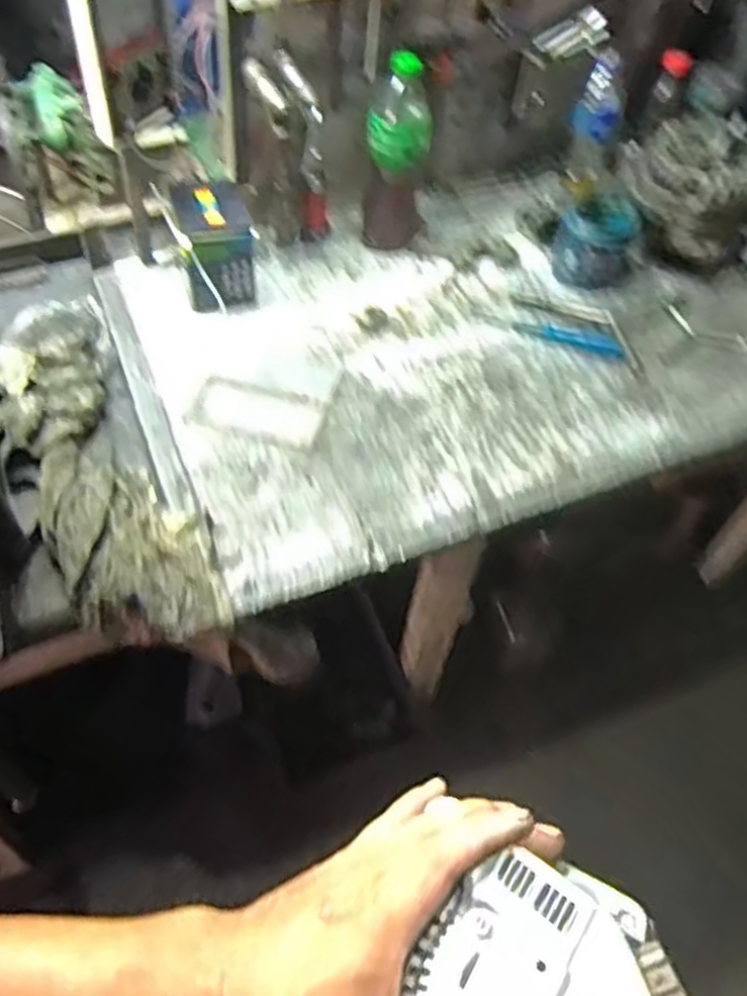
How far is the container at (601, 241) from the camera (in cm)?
101.7
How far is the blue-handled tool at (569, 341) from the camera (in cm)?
96.5
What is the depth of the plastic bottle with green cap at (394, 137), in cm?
100.7
